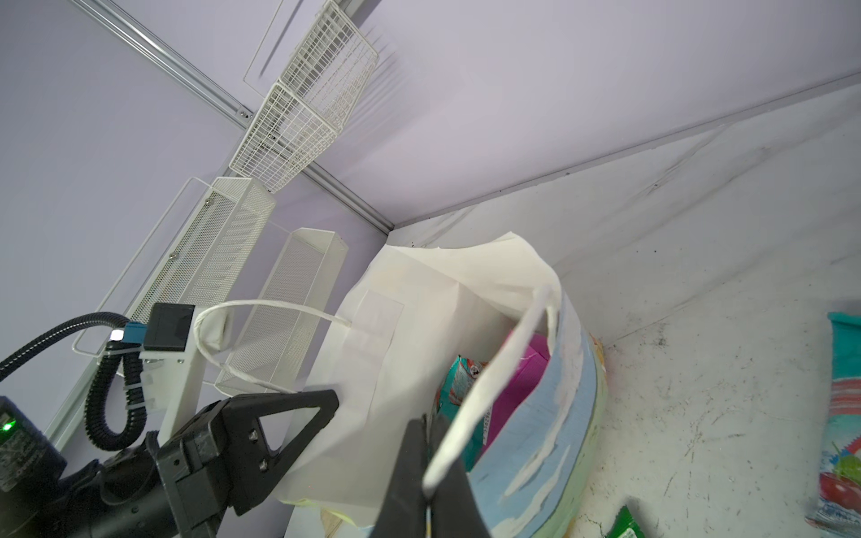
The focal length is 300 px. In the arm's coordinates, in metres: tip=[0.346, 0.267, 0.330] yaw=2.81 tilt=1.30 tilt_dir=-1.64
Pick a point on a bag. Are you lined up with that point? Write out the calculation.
Bag: at (435, 305)
Where the gripper would land if lowered straight down: (671, 514)
Gap right in the picture ≈ -0.078 m
Gap up in the picture ≈ 0.130 m
Picture right, in the arm's axes = (cos(yaw), sin(yaw)) = (cos(2.81), sin(2.81)) = (-0.946, 0.326)
Picture up, in the arm's axes = (-sin(yaw), cos(yaw)) = (-0.326, -0.946)
Move = gap right * picture right + gap up * picture up = -0.078 * (-0.946, 0.326) + 0.130 * (-0.326, -0.946) = (0.031, -0.148) m
Target = tip + move = (0.346, 0.267) + (0.031, -0.148) = (0.377, 0.119) m
Length of the move = sqrt(0.031^2 + (-0.148)^2) = 0.151 m
Lined up (within 0.02 m)? 0.151 >= 0.02, so no
